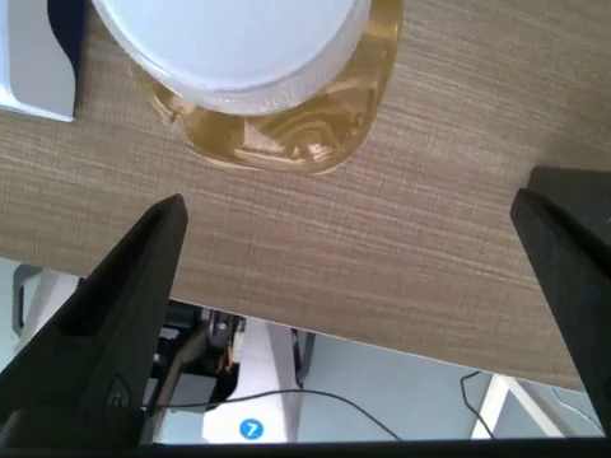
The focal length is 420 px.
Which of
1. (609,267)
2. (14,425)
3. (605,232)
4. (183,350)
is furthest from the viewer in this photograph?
(183,350)

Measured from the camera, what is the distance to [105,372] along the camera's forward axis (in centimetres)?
7.7

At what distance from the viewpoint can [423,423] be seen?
1.109m

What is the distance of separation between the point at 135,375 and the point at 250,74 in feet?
0.222

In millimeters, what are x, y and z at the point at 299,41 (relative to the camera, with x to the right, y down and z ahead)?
(-1, -37, 82)

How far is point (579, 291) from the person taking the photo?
0.315ft

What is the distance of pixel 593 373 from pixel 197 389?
0.908 metres

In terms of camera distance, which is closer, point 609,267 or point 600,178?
point 609,267

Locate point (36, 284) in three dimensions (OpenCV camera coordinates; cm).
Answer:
(-59.6, 12.3, 93.6)

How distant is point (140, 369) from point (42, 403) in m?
0.027

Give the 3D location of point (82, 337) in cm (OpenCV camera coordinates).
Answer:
(-4.2, 2.1, 8.0)

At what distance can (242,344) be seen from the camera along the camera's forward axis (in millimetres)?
879

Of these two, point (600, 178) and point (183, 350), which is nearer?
point (600, 178)

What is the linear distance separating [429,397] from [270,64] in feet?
3.847

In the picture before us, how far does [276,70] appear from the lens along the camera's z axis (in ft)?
0.272

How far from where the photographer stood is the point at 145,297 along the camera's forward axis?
98mm

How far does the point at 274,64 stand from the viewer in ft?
0.271

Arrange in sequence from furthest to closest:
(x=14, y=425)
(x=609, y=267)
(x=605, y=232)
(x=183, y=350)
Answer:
(x=183, y=350)
(x=605, y=232)
(x=609, y=267)
(x=14, y=425)

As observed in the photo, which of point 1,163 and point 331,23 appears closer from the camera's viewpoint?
point 331,23

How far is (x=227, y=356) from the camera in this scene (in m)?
0.894

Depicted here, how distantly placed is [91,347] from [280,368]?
34.26 inches

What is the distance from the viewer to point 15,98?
0.635 feet

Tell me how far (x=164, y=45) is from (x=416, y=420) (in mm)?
1210
